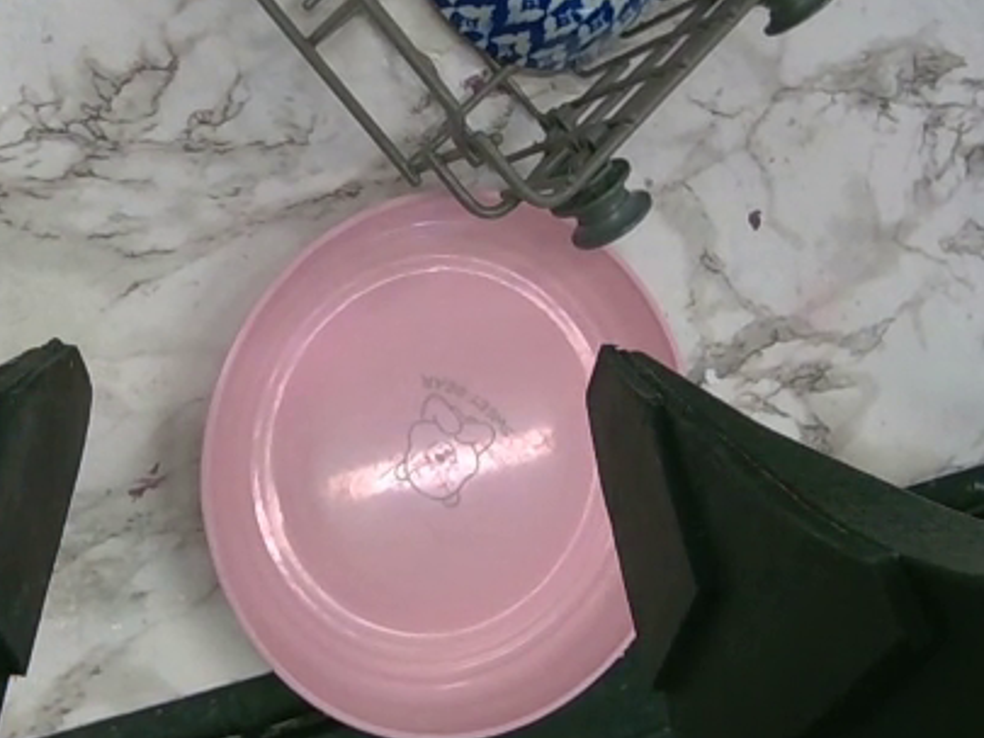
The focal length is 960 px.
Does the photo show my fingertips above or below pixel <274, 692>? above
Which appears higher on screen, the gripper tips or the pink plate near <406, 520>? the gripper tips
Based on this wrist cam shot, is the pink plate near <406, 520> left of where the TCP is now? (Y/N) N
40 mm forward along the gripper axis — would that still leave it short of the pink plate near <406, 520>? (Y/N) Y
